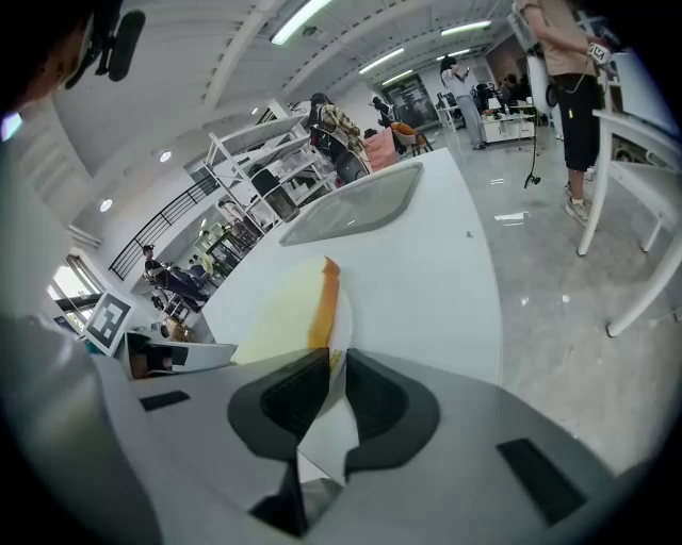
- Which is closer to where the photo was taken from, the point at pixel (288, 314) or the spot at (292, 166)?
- the point at pixel (288, 314)
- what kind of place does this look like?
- it looks like a busy indoor workspace or lab with people around.
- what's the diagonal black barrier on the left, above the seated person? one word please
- railing
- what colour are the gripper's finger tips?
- the gripper's finger tips are black.
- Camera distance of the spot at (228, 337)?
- 9.4 inches
